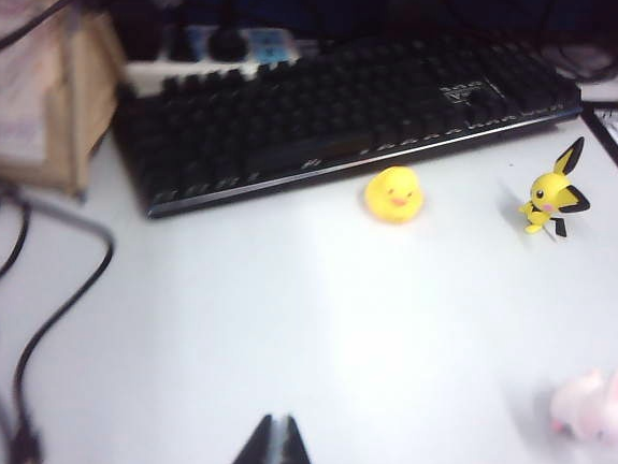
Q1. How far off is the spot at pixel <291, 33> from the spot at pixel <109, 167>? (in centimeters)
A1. 26.2cm

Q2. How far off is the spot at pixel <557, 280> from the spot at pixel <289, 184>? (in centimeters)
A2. 21.9cm

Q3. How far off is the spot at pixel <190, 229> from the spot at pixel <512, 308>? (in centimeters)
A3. 24.0cm

